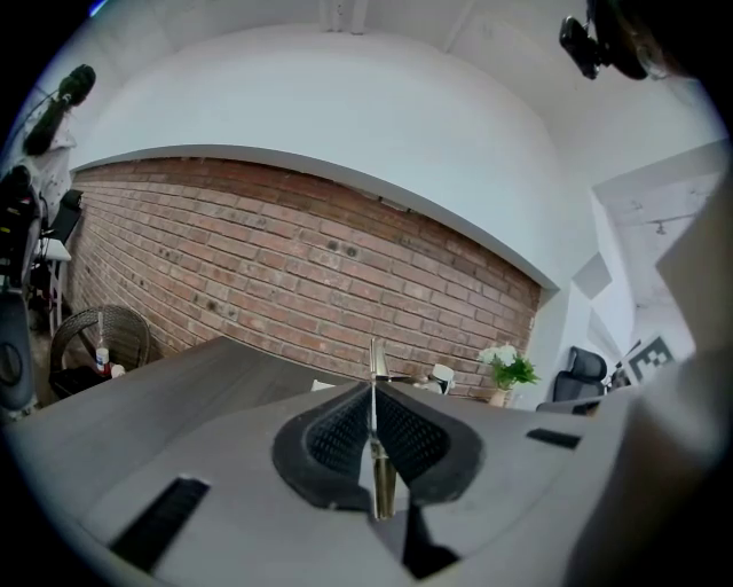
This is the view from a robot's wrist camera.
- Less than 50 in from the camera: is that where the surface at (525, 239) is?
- Yes
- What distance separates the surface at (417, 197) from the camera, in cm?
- Maybe 51.3 cm.
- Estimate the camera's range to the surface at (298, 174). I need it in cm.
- Depth: 56.9 cm.
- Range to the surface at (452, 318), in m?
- Maybe 0.666 m.
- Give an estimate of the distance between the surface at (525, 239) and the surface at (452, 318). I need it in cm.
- About 47.3 cm, straight-line.
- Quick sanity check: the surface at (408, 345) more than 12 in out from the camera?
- Yes
